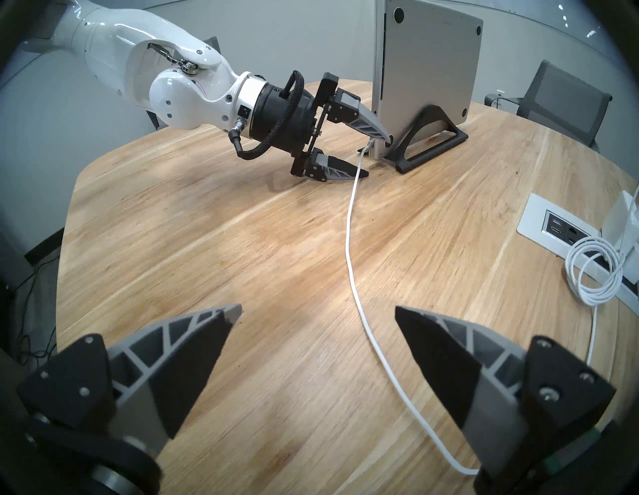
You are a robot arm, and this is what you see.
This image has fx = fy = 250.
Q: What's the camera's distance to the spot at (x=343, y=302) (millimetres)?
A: Approximately 217 mm.
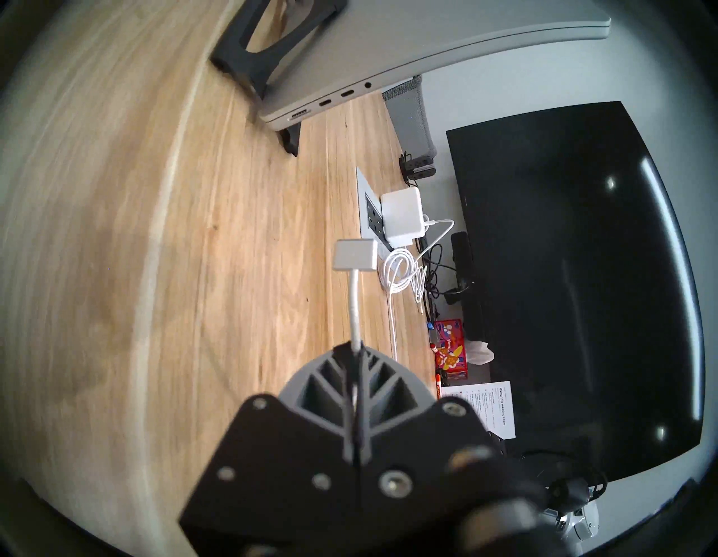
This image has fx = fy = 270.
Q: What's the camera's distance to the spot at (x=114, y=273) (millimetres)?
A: Approximately 89 mm.
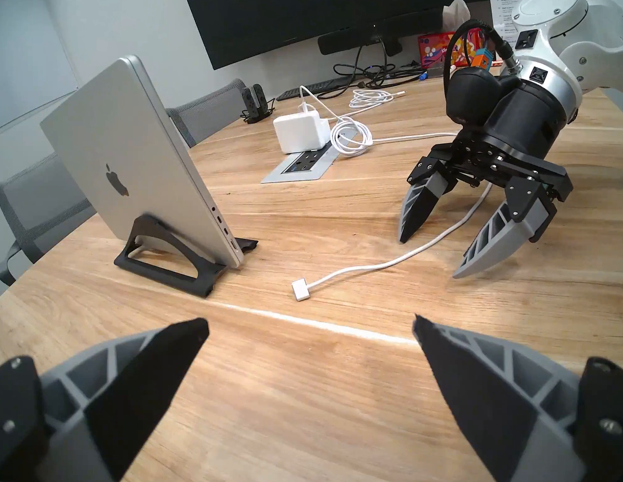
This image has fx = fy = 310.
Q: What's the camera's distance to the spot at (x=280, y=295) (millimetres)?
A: Approximately 294 mm.
